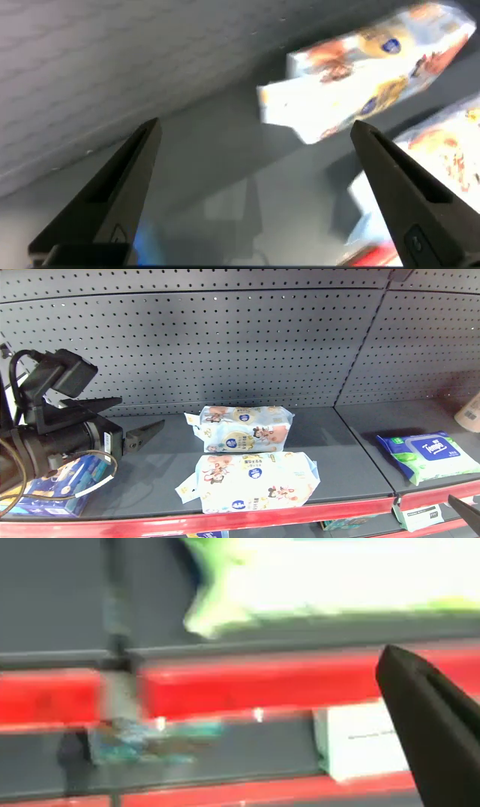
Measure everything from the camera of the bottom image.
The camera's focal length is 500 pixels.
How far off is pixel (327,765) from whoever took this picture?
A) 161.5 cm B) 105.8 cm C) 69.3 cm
C)

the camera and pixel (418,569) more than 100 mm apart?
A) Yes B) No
A)

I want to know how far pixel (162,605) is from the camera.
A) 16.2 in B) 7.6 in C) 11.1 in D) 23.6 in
C)

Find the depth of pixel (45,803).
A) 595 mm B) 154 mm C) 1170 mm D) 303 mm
A)

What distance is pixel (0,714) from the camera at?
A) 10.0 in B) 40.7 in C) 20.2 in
A)

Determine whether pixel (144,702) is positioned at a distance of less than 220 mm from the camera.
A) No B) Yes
A)

